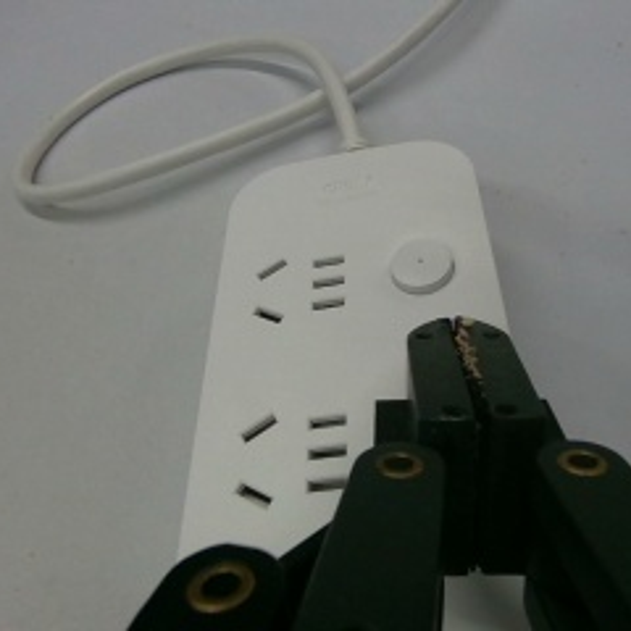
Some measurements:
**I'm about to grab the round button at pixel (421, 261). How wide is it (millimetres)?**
14 millimetres

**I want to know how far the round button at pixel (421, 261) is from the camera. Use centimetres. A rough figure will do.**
13 centimetres

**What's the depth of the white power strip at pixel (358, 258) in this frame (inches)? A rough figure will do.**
5 inches

